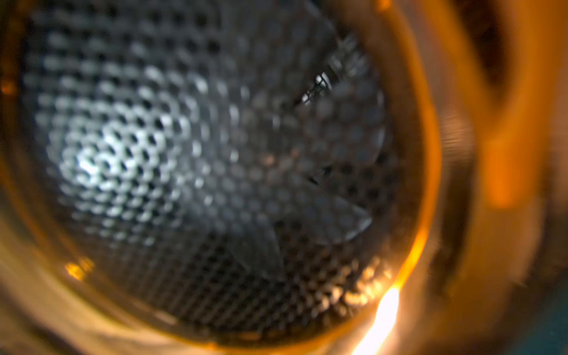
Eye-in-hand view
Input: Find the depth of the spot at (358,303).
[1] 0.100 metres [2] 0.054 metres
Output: 1
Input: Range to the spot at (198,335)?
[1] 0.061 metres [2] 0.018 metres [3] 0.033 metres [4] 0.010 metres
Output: 1
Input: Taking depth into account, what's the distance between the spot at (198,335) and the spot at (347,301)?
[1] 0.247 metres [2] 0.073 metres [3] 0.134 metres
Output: 2
